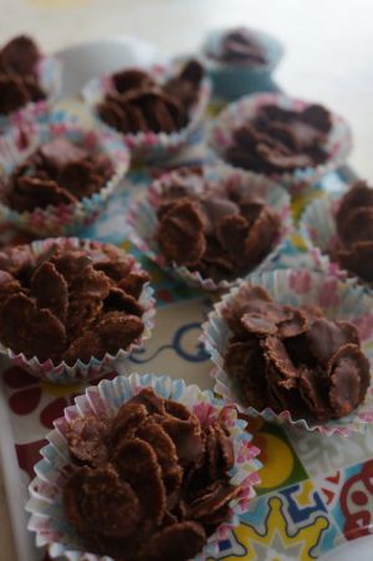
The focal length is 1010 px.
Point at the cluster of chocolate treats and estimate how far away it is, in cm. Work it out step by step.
Location: (294, 358)
Edges: (224, 317), (363, 398)
Apparent size = sqrt((363 - 224)^2 + (398 - 317)^2) = 161 px
Physical size: about 5.8 cm
Distance from the camera = focal length * physical size / apparent size = 1010 * 5.8 / 161 = 36.4 cm
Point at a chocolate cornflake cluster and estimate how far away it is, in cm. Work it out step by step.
Location: (214, 225)
Edges: (158, 205), (272, 245)
Apparent size = sqrt((272 - 158)^2 + (245 - 205)^2) = 121 px
Physical size: about 4.9 cm
Distance from the camera = focal length * physical size / apparent size = 1010 * 4.9 / 121 = 40.9 cm
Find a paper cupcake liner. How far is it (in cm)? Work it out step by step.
Location: (216, 176)
Edges: (129, 236), (289, 203)
Apparent size = sqrt((289 - 129)^2 + (236 - 203)^2) = 163 px
Physical size: about 7.0 cm
Distance from the camera = focal length * physical size / apparent size = 1010 * 7.0 / 163 = 43.4 cm
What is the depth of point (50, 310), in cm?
36.8
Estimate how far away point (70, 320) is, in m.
0.37
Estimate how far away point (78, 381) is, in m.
0.38
